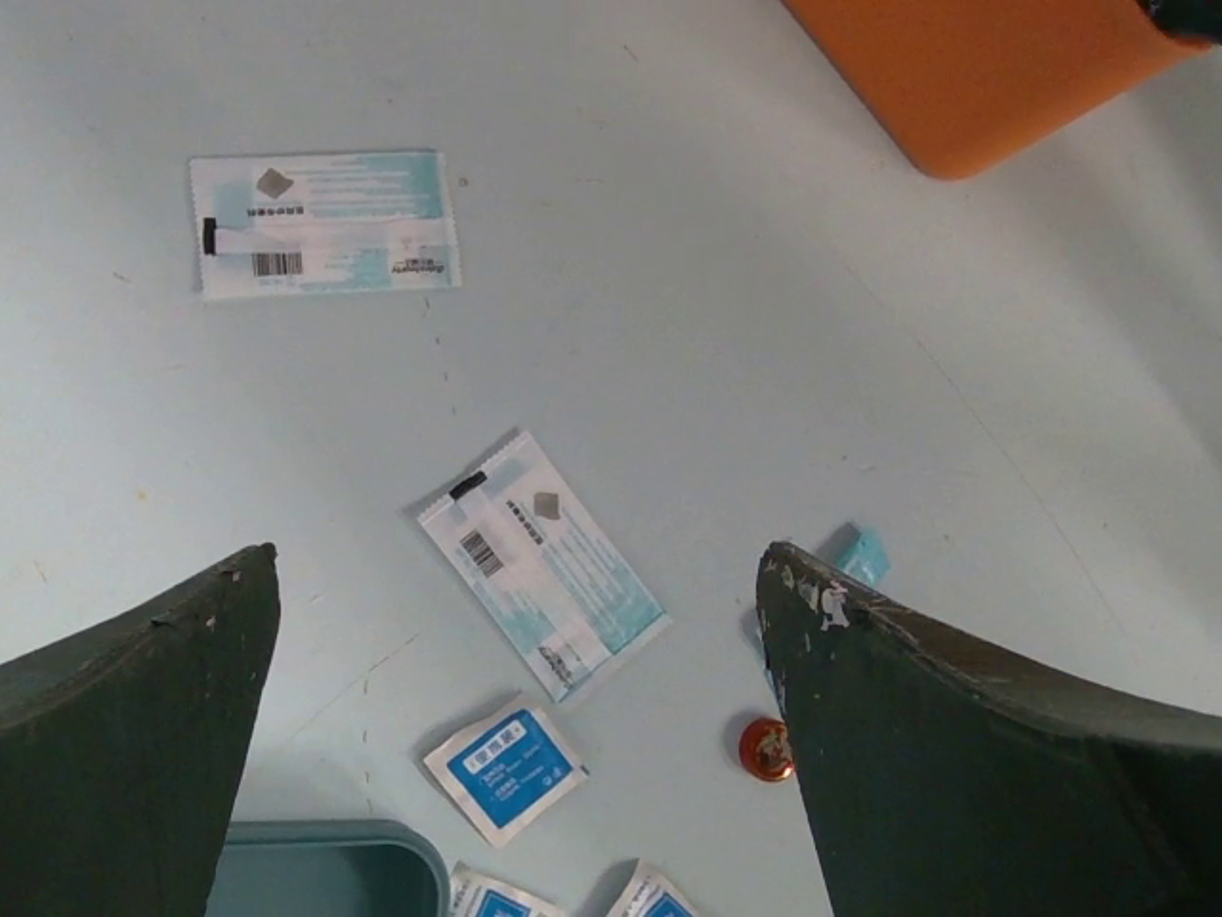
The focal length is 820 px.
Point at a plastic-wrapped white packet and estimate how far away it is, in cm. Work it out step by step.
Location: (508, 768)
Edges: (458, 805), (555, 728)
Apparent size = sqrt((555 - 458)^2 + (805 - 728)^2) = 124 px
Physical size: about 4.9 cm
Depth = focal length * physical size / apparent size = 820 * 4.9 / 124 = 32.4 cm
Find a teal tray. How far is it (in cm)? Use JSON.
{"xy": [300, 868], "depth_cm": 30.6}
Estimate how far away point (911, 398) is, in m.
0.391
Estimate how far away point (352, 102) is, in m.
0.348
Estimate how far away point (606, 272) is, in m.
0.364
